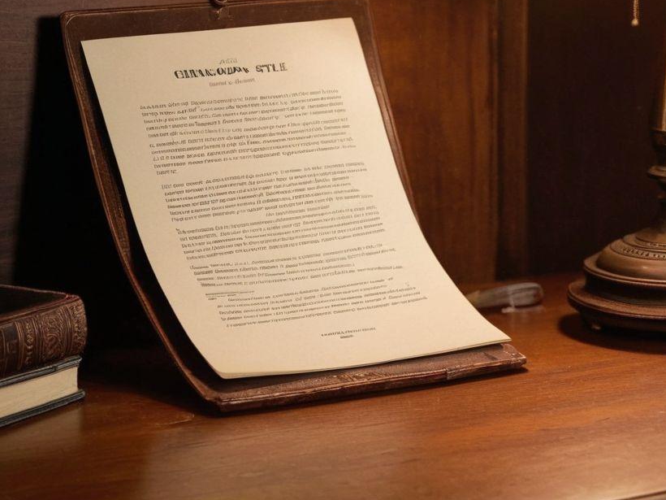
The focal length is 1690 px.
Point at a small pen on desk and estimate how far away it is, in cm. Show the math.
Location: (508, 296)
Endpoints: (468, 299), (542, 293)
Size in pixels = sqrt((542 - 468)^2 + (299 - 293)^2) = 74 px
Physical size ≈ 6.0 cm
Depth = focal length * physical size / size in pixels = 1690 * 6.0 / 74 = 137.0 cm
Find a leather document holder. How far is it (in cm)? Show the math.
Location: (134, 248)
Endpoints: (134, 8), (347, 394)
Size in pixels = sqrt((347 - 134)^2 + (394 - 8)^2) = 441 px
Physical size ≈ 30.6 cm
Depth = focal length * physical size / size in pixels = 1690 * 30.6 / 441 = 117.3 cm
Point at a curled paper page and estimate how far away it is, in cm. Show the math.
Location: (275, 198)
Endpoints: (149, 35), (399, 358)
Size in pixels = sqrt((399 - 149)^2 + (358 - 35)^2) = 408 px
Physical size ≈ 29.2 cm
Depth = focal length * physical size / size in pixels = 1690 * 29.2 / 408 = 121.0 cm
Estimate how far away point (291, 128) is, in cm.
124.2
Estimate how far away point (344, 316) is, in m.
1.179
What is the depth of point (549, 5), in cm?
145.7
